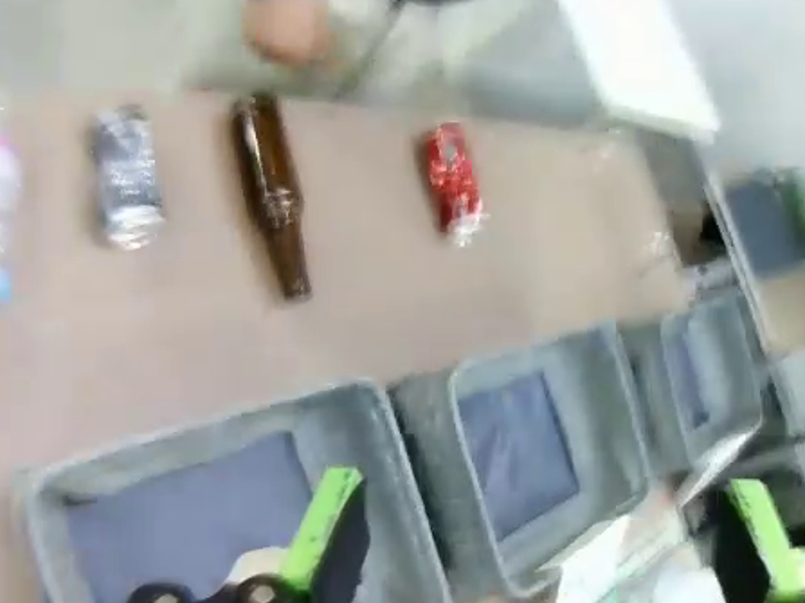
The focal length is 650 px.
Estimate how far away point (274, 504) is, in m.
0.513
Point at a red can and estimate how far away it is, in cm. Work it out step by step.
Pixel: (454, 188)
Edges: (438, 126), (467, 241)
Apparent size = √((467 − 438)² + (241 − 126)²) = 119 px
True size ≈ 14.3 cm
Distance from the camera = focal length × true size / apparent size = 650 × 14.3 / 119 = 78.1 cm
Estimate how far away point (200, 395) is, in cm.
50.5
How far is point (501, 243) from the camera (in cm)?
83.5
